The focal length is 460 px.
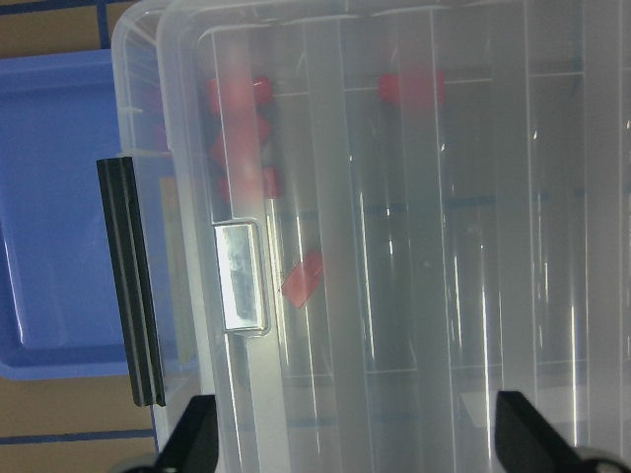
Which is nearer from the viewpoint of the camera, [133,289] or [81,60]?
[133,289]

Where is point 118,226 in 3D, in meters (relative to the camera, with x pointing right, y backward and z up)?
(-0.134, -0.307, 0.008)

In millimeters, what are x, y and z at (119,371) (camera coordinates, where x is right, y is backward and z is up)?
(-216, -498, -145)

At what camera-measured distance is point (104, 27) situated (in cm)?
46.8

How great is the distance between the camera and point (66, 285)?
0.503 meters

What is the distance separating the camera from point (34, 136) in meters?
0.483

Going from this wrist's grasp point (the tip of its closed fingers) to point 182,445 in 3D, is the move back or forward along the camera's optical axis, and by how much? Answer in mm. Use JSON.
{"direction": "back", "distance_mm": 44}

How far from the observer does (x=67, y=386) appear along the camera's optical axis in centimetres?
52.1

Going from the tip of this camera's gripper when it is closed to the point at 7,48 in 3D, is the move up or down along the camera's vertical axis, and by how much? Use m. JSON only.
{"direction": "up", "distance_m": 0.255}

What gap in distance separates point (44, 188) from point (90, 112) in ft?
0.316

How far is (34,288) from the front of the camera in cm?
50.5

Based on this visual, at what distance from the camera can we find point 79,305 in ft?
1.661

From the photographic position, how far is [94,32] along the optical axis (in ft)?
1.539

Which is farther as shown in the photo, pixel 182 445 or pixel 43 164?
pixel 43 164

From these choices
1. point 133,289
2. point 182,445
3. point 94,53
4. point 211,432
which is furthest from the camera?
point 94,53

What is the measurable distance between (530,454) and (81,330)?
507 millimetres

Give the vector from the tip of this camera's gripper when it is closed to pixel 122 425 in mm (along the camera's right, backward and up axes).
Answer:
(-237, -365, -158)

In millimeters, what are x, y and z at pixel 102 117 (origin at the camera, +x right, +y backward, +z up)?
(-226, -478, 126)

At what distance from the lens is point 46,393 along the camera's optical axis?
523 mm

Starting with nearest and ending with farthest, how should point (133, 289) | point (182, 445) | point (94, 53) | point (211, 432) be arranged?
point (182, 445)
point (211, 432)
point (133, 289)
point (94, 53)

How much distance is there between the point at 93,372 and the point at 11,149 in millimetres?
256

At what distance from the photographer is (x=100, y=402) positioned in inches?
20.56

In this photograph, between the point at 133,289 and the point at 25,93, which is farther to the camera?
the point at 25,93

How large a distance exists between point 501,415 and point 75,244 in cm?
48.2

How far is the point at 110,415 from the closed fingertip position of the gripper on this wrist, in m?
0.465

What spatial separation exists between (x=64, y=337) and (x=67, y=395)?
7.0cm

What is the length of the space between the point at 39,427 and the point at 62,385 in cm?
6.1
